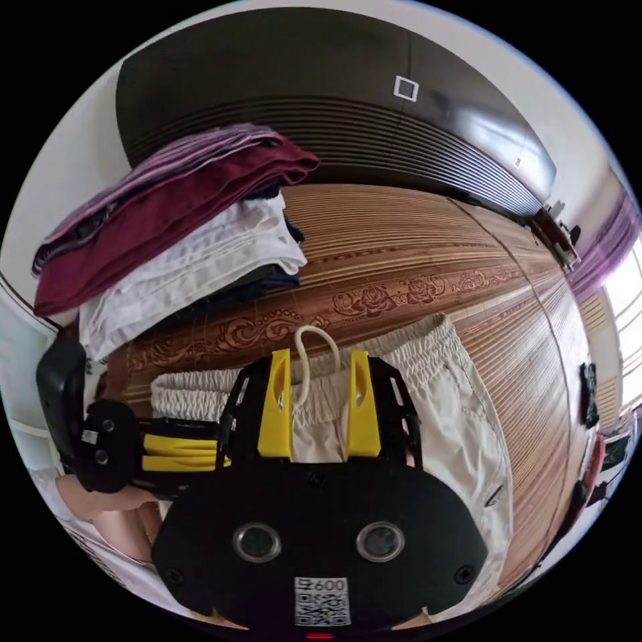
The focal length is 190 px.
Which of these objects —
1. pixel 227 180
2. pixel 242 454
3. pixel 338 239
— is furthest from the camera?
pixel 338 239

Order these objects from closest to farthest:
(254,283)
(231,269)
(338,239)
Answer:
1. (231,269)
2. (254,283)
3. (338,239)

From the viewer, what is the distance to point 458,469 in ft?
0.54

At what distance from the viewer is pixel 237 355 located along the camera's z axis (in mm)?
243

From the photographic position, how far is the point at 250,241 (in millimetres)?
173

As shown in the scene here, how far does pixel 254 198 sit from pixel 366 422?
0.762 ft

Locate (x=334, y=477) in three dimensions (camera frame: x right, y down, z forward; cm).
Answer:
(0.4, 4.3, 4.4)

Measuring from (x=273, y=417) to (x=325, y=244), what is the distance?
1.083ft

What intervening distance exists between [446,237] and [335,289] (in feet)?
1.17

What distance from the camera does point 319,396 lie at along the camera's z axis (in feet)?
0.69

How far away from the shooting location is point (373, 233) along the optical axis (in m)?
0.36

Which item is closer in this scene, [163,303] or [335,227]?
[163,303]

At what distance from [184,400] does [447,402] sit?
32.5 cm

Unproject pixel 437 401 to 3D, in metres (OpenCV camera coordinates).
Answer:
(0.146, 0.090, 0.196)

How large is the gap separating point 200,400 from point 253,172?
0.25 meters

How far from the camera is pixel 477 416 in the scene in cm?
19.4

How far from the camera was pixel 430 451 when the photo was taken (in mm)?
172

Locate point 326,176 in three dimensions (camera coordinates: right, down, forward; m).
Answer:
(0.018, -0.438, 0.439)

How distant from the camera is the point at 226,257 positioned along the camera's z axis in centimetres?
16.8

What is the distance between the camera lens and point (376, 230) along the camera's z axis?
0.36 metres

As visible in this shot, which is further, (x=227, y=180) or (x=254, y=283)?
(x=254, y=283)

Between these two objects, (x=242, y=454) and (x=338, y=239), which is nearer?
(x=242, y=454)

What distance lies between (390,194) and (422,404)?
564 mm
